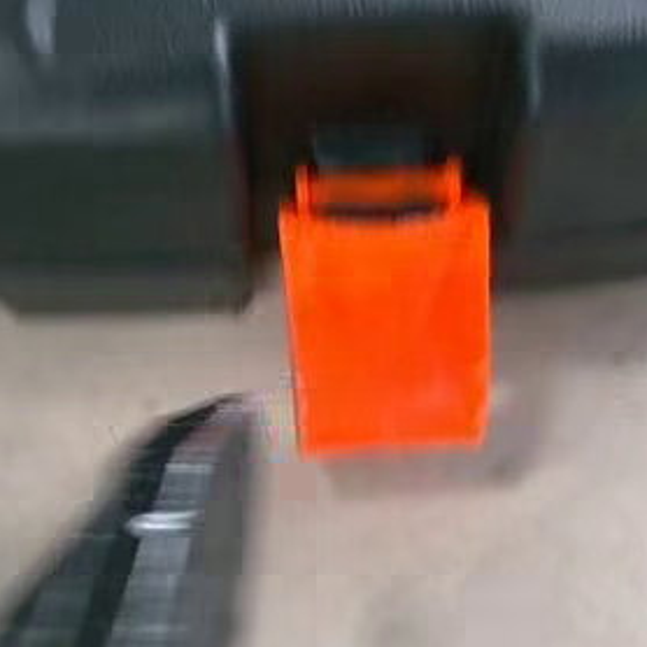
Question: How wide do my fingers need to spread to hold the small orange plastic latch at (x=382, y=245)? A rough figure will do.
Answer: 3 cm

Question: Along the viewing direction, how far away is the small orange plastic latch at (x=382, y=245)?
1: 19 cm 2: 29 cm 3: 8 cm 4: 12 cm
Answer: 4: 12 cm

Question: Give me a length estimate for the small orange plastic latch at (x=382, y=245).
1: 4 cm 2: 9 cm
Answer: 1: 4 cm

